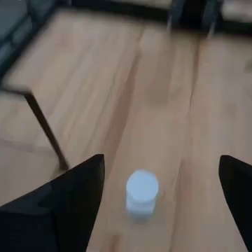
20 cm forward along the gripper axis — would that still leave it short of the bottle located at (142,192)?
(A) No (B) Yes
A
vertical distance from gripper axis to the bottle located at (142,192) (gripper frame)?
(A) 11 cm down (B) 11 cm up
A
